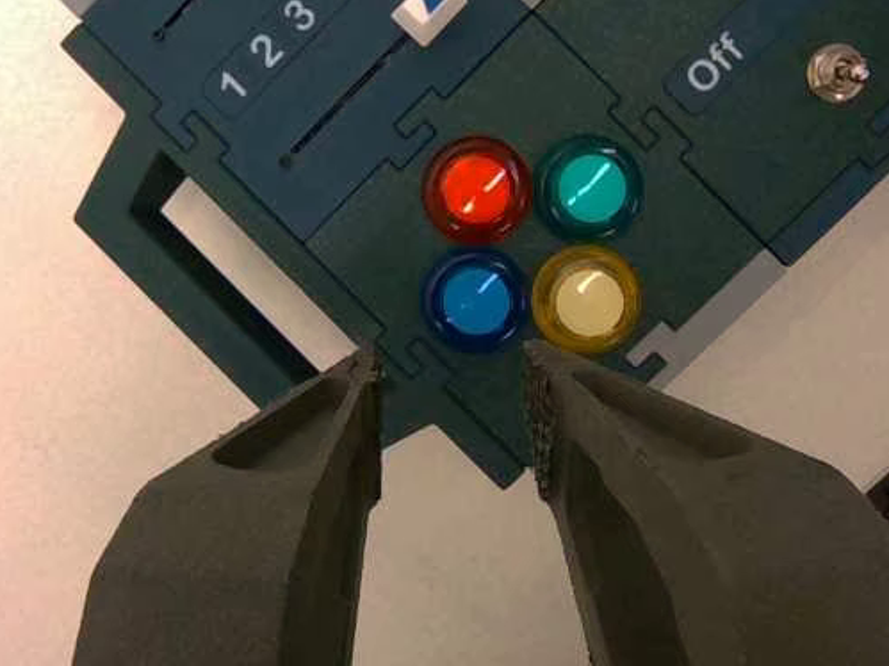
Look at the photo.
Width-wise, the red dome comes in at 0.032 m.
From the viewpoint of this photo, the red dome is 0.226 m away.
